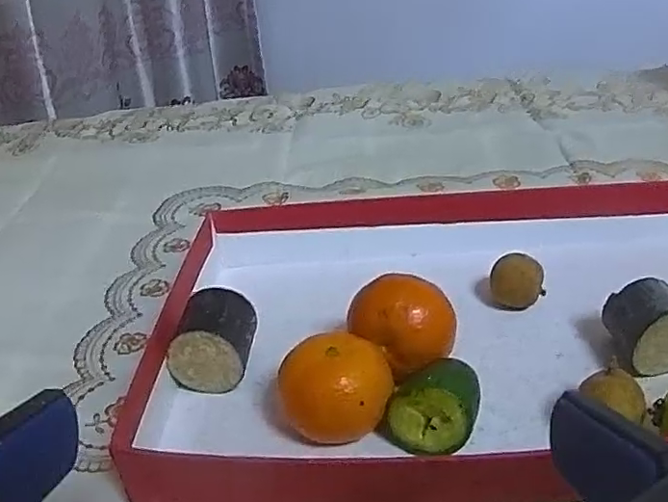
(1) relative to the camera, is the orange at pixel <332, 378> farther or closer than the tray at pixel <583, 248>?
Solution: Closer
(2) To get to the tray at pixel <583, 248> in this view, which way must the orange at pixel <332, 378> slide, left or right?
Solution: Right
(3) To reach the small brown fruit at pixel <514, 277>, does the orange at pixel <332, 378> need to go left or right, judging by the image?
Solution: Right
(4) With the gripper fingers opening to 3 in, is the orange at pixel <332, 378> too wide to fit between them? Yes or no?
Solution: No
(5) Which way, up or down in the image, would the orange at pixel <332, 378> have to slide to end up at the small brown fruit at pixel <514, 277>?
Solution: Up
